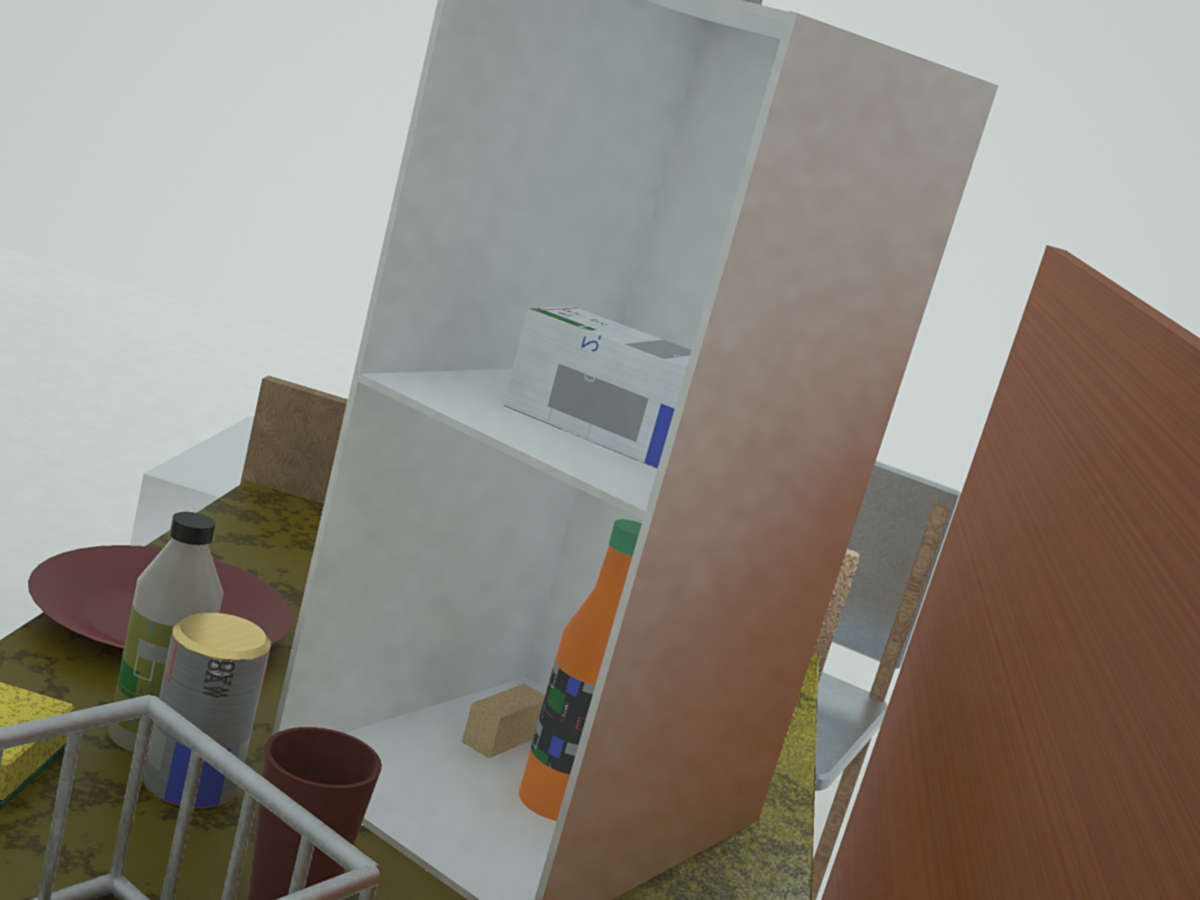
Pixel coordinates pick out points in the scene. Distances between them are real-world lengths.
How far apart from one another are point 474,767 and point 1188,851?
0.63 metres

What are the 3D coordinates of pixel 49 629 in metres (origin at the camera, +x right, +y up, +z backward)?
(-0.449, -0.147, -1.219)

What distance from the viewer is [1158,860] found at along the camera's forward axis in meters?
0.69

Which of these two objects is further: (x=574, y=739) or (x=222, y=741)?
(x=574, y=739)

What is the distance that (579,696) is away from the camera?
1.10 m

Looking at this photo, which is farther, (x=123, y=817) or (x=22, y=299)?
(x=22, y=299)

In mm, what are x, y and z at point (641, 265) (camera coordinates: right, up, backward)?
(35, 155, -1255)

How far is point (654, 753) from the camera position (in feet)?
3.36

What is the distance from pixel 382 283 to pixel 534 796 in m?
0.40

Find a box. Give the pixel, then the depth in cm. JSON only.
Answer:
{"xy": [597, 380], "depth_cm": 101.4}

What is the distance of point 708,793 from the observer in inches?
44.19

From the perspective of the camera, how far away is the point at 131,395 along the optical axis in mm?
4593

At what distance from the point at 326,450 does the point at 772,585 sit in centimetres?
74.0

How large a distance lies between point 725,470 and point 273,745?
0.33m

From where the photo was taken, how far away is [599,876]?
3.364 feet

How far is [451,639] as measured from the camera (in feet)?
4.07

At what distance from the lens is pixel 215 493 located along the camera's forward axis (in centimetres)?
255.6

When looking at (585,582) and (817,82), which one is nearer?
(817,82)
